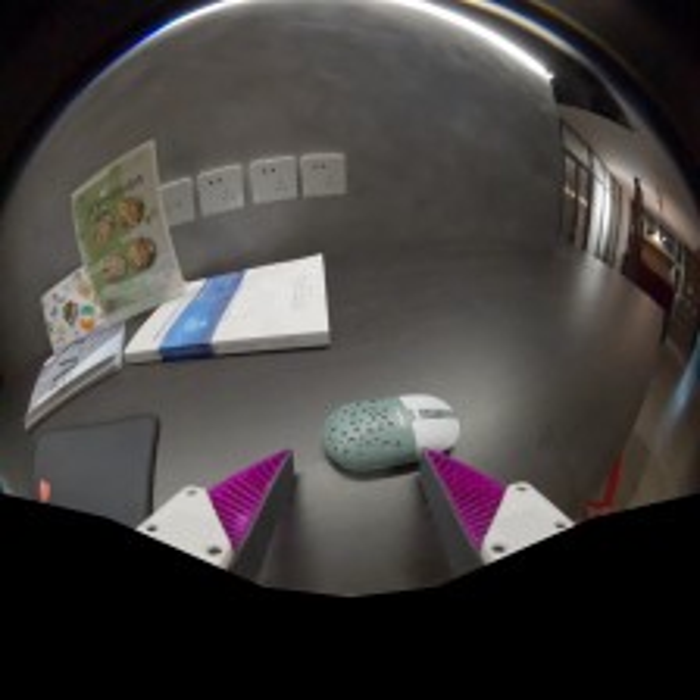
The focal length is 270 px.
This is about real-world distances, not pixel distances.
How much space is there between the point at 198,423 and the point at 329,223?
17.97 inches

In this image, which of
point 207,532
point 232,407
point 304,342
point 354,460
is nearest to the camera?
point 207,532

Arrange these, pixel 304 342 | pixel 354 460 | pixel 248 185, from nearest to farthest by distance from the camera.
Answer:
pixel 354 460 → pixel 304 342 → pixel 248 185

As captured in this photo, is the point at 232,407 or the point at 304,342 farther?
the point at 304,342

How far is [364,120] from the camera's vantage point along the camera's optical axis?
1.348 ft

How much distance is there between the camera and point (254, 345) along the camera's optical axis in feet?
1.00

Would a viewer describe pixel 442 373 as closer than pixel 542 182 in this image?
Yes

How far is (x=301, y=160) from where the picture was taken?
0.43 metres

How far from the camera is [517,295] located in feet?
1.46

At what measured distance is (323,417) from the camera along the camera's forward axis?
235mm

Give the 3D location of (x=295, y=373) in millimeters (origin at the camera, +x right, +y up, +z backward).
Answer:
(-58, -25, -282)

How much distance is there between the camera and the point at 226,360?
30.2cm

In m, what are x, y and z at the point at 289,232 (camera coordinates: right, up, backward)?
(-0.123, 0.233, -0.505)

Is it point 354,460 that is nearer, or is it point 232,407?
point 354,460

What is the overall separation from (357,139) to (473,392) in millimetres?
517

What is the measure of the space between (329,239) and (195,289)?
289 mm

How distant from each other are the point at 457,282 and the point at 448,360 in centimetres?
24.9

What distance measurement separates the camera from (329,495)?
0.571 ft

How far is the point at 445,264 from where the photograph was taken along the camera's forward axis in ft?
1.84

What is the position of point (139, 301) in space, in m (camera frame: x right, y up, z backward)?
(-0.390, 0.088, -0.385)

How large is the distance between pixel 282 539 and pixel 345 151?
0.60 metres

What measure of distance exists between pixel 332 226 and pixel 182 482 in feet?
1.70

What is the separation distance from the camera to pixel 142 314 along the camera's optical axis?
0.41m
